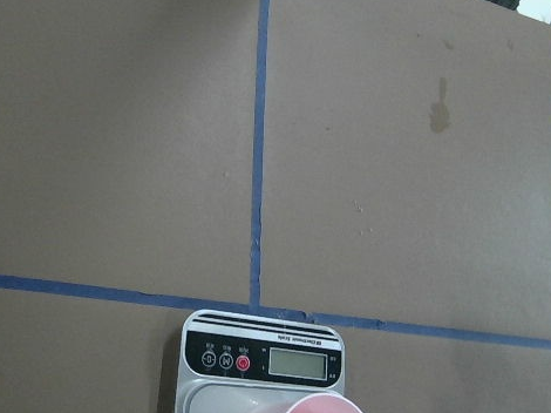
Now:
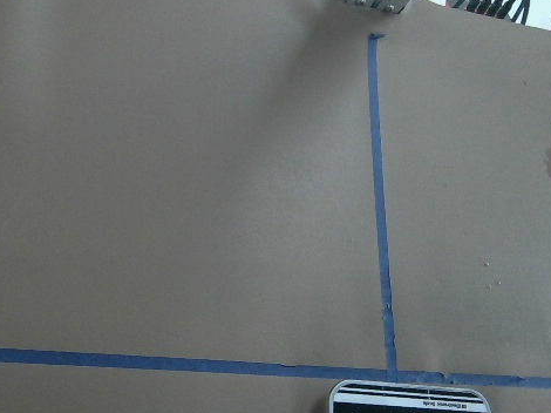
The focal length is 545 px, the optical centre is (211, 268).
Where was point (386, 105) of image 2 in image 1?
[275, 42]
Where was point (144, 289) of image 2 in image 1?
out of view
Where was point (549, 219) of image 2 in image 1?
[427, 172]
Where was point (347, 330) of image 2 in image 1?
[212, 263]
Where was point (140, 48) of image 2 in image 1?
out of view
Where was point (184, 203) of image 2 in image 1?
[49, 120]
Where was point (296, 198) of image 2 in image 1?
[171, 127]
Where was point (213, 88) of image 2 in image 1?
[92, 4]
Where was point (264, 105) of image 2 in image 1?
[146, 27]
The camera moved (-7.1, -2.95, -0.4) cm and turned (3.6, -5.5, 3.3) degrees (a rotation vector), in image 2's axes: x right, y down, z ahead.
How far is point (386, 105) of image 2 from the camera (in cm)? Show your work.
Same point in image 1: (275, 42)
Lens distortion: small
Corrected for the turn = (275, 42) rotated by (-3.6, 5.5, -3.3) degrees = (314, 73)
Shift in x = 314 − 386 = -72 px
Pixels from centre = 314 − 211 = 103 px
Depth = (focal length × move right − pixels from centre × move ahead) / shift = (545 × (-7.1) − 103 × (-0.4)) / (-72) = (-3869.5 − (-41.2)) / (-72) = -3828.3 / (-72) = 53.2 cm
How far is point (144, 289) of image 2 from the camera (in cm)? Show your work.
Same point in image 1: out of view, so can't triangulate
Depth ≈ 43.7 cm
